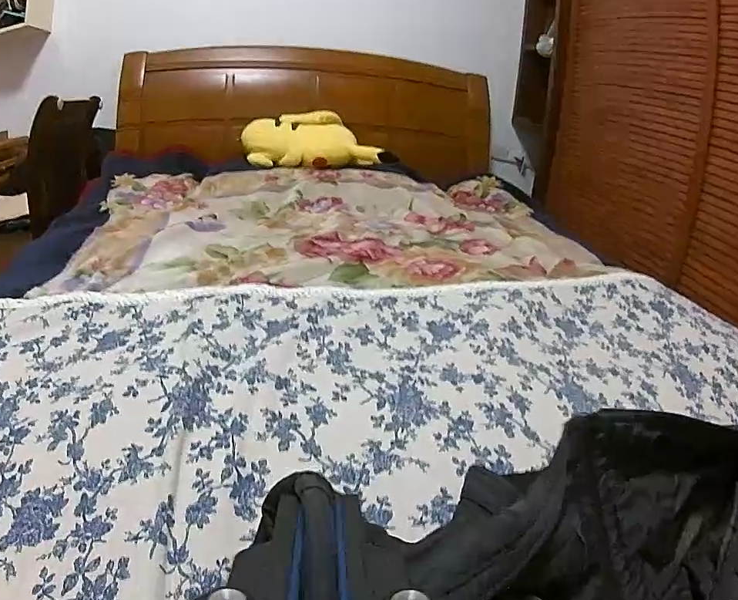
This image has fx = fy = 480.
**Does the spot at [36, 271] or the spot at [56, 208] sit farther from the camera? Answer in a sentence.**
Checking the spot at [36, 271] against the spot at [56, 208], the farther from the camera turns out to be the spot at [56, 208].

**At what distance from the camera does the spot at [323, 99] appear? Answer in a sentence.**
Relative to the camera, the spot at [323, 99] sits at a depth of 163.0 centimetres.

**what is distance of the spot at [337, 387] to the camera
Answer in a sentence.**
The camera sees the spot at [337, 387] at a depth of 47.2 centimetres.

**What depth would a depth sensor at the camera report for the spot at [134, 588]? Answer in a sentence.**
From where the picture was taken, the spot at [134, 588] is about 22.5 centimetres away.

**Range to the spot at [622, 276]? Answer in a sentence.**
The spot at [622, 276] sits 84.0 centimetres from the camera.

**Tell me the distance from the viewpoint to the spot at [423, 105]. Answer in a sentence.**
Measured from the camera, the spot at [423, 105] is 173.9 centimetres away.

